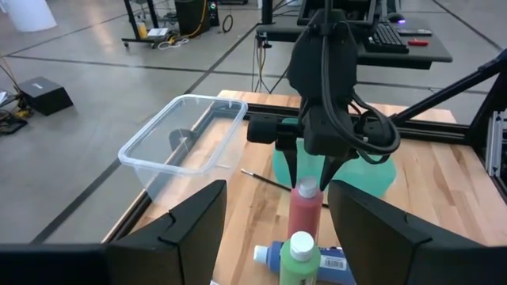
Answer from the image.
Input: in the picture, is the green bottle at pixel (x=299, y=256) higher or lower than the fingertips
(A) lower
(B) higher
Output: A
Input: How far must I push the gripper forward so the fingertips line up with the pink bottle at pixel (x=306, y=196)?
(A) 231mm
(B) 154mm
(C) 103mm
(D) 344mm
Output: A
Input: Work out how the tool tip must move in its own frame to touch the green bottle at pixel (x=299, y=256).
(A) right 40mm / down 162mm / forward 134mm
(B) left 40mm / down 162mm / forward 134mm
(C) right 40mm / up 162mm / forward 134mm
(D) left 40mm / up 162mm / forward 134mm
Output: A
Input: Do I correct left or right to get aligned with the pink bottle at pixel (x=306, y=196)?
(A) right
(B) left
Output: A
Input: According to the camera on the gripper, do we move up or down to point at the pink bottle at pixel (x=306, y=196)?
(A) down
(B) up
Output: A
